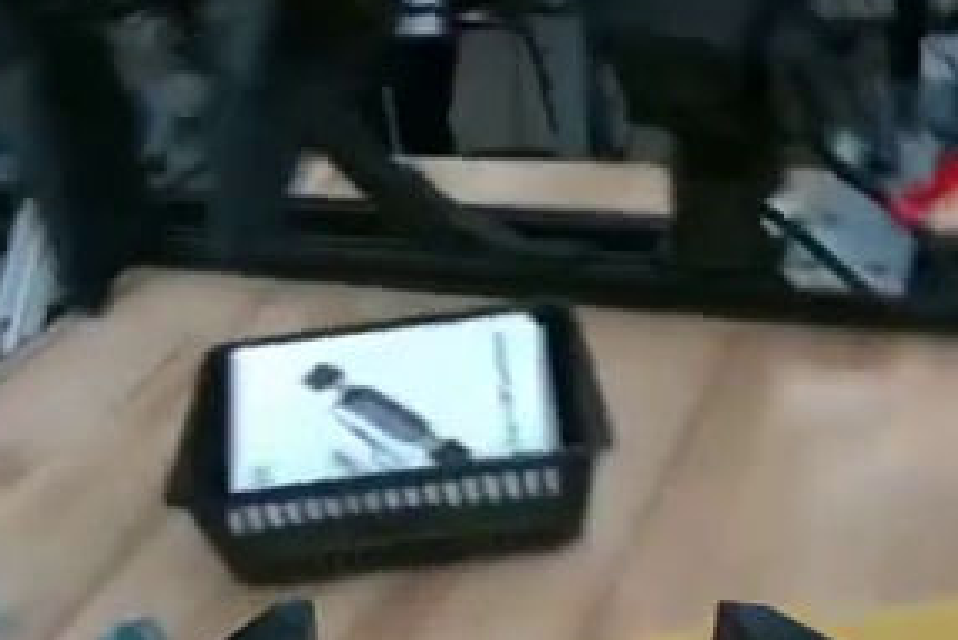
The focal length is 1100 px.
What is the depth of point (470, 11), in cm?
167.4
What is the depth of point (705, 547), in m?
0.396
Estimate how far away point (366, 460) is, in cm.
38.9
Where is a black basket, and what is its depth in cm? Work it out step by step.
Location: (440, 514)
Endpoints: (172, 474), (607, 416)
Size in pixels = sqrt((607 - 172)^2 + (474 - 416)^2) = 439 px
Physical size: about 15.4 cm
Distance from the camera = focal length * physical size / size in pixels = 1100 * 15.4 / 439 = 38.6 cm
